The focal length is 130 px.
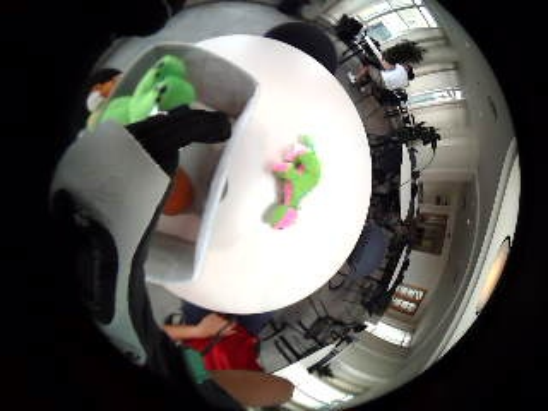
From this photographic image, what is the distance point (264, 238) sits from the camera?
0.353 m

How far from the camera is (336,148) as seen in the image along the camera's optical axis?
17.20 inches

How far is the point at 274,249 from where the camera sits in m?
0.360

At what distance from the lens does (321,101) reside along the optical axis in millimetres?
399

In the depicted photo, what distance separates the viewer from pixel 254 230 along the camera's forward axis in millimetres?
346

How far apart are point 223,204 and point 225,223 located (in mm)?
50

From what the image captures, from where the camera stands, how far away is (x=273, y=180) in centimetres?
35.9

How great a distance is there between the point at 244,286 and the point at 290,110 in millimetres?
547

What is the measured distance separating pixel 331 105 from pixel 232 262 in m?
0.648

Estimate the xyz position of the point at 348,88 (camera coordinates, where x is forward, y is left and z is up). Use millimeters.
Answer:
(1368, -1039, 1629)

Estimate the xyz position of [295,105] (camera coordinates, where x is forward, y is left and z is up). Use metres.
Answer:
(0.362, -0.055, 0.302)

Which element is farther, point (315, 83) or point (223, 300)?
point (315, 83)

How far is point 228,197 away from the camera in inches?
12.79

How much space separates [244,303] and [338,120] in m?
0.715

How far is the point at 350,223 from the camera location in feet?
1.554

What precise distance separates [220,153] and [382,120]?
3192mm

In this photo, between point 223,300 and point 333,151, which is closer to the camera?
point 223,300

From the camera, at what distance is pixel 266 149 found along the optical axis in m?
0.347

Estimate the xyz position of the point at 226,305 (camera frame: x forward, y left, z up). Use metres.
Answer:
(0.283, 0.147, -0.310)

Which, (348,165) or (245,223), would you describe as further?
(348,165)

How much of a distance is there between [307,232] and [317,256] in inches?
3.81
